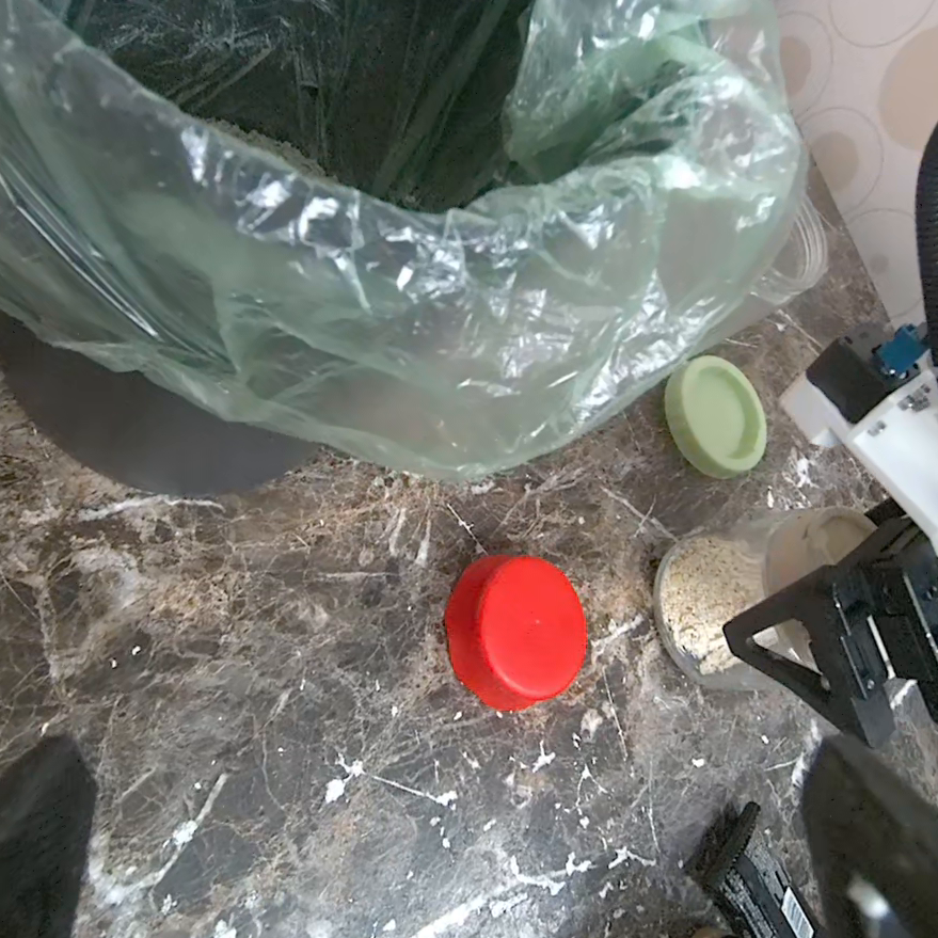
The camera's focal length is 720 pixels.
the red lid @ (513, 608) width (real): 7.1 centimetres
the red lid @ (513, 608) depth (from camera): 35.5 centimetres
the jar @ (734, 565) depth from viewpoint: 46.8 centimetres
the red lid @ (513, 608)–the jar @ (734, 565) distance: 19.2 centimetres
